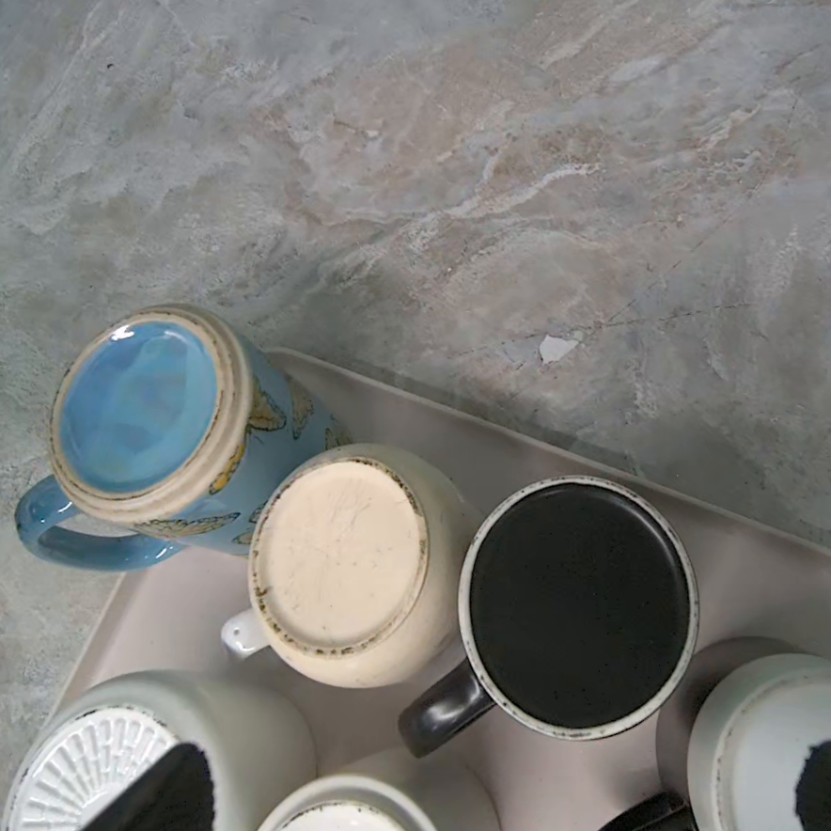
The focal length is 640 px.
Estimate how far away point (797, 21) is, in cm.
38.7
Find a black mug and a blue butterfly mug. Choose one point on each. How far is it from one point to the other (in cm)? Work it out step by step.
Black mug: at (579, 600), depth ≈ 21.0 cm
Blue butterfly mug: at (184, 428), depth ≈ 23.3 cm
Gap in the image plane ≈ 15.2 cm
Depth gap = 23.3 − 21.0 = 2.3 cm
Straight-line distance = √(gap in the image plane² + depth gap²) = √(15.2² + 2.3²) = 15.4 cm
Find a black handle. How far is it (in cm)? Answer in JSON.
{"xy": [453, 701], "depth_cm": 21.9}
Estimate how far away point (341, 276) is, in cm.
38.4
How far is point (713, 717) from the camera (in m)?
0.20
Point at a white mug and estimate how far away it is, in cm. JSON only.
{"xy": [140, 713], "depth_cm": 23.0}
